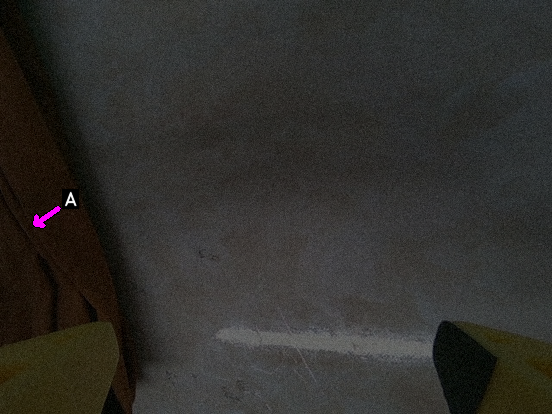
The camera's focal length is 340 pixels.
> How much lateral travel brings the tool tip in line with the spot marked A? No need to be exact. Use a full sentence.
The horizontal offset in the image from the tool tip to the spot marked A is 129 millimeters to the left.
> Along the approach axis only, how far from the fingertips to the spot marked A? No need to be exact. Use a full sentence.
The axial distance from the jaws to the spot marked A is 90 millimeters.
